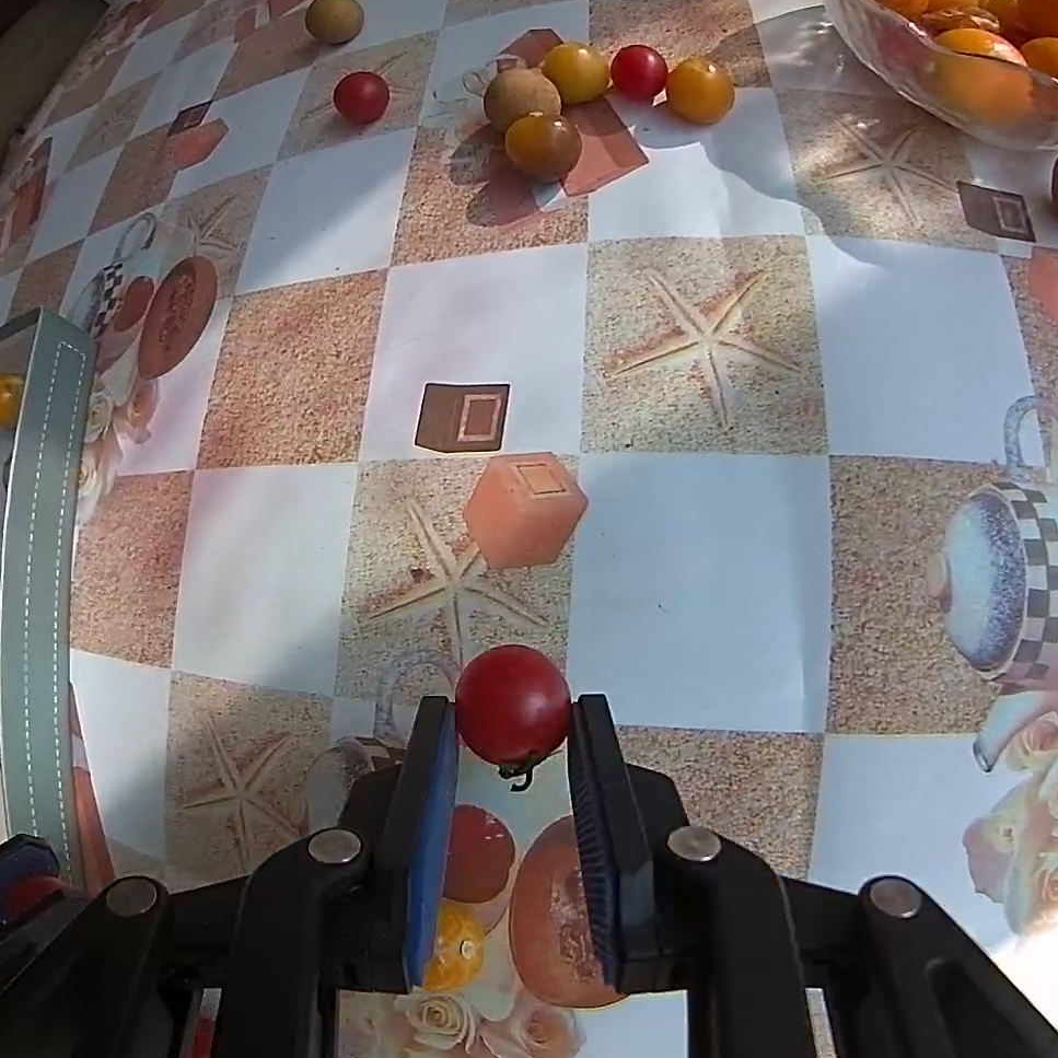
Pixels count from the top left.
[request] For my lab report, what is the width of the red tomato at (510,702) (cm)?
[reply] ~2.1 centimetres
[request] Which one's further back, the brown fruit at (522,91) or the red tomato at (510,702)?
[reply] the brown fruit
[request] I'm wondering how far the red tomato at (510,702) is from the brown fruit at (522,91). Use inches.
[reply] ~7.1 inches
